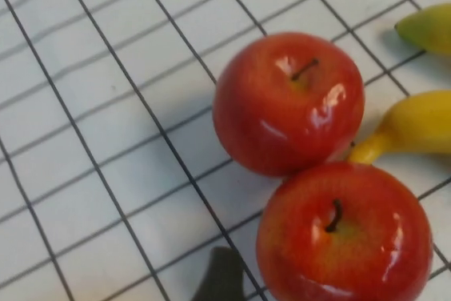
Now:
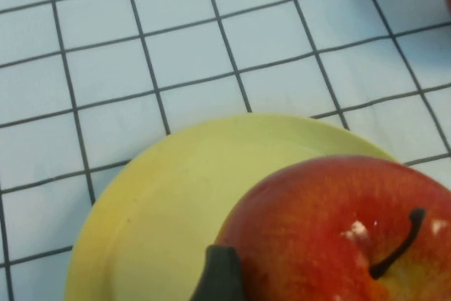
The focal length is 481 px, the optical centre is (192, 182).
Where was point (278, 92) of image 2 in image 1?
[96, 268]
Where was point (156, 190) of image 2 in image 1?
out of view
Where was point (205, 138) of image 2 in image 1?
out of view
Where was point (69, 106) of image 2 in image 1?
out of view
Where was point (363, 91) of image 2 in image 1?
[172, 247]
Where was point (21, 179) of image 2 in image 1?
out of view
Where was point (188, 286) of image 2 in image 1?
out of view
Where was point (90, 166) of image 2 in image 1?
out of view
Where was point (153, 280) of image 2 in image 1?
out of view
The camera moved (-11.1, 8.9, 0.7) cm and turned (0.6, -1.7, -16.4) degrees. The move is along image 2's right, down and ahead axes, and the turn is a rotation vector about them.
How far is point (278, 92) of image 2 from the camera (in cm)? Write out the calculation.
Same point in image 1: (96, 268)
Lens distortion: small
Corrected for the turn = (96, 268) rotated by (-0.6, 1.7, 16.4) degrees = (89, 244)
Shift in x = 89 - 278 = -189 px
Pixels from centre = 89 - 192 = -103 px
Depth = (focal length * move right - pixels from centre * move ahead) / shift = (481 * (-11.1) - (-103) * 0.7) / (-189) = (-5339.1 - (-72.1)) / (-189) = -5267 / (-189) = 27.9 cm
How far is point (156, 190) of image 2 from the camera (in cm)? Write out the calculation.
Same point in image 1: out of view, so can't triangulate
Depth ~ 26.0 cm
